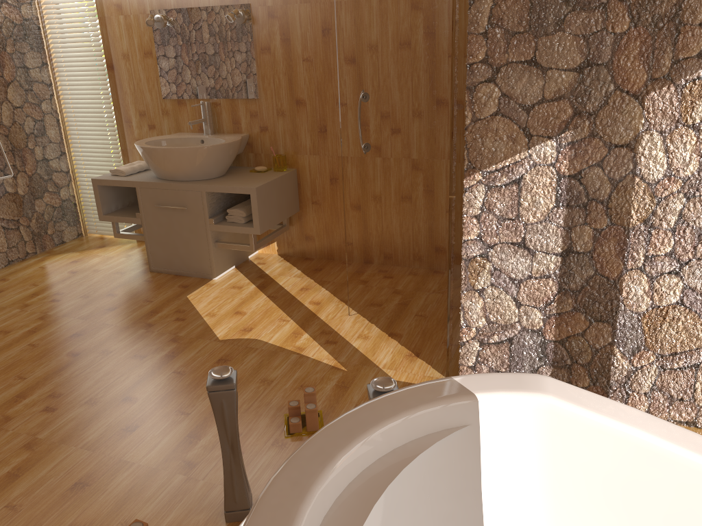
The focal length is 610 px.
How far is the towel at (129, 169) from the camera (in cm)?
379.0
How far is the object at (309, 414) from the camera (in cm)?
218.3
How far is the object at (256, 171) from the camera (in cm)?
367.6
